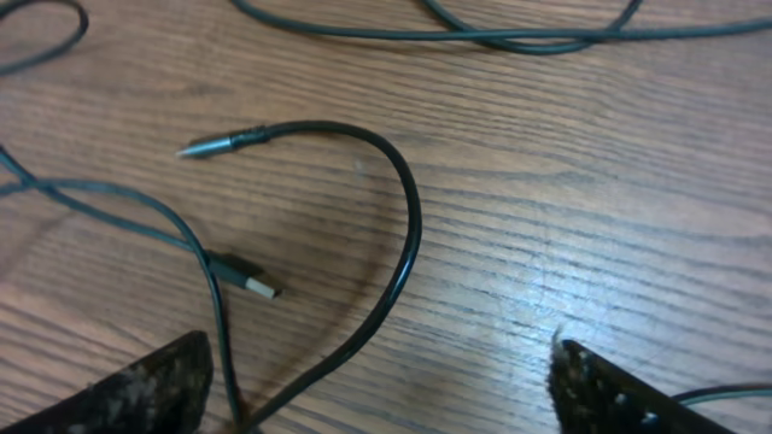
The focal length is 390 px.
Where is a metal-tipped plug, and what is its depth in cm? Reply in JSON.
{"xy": [221, 144], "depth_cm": 19.0}
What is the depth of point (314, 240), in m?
0.176
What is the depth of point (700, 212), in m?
0.166
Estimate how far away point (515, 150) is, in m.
0.179
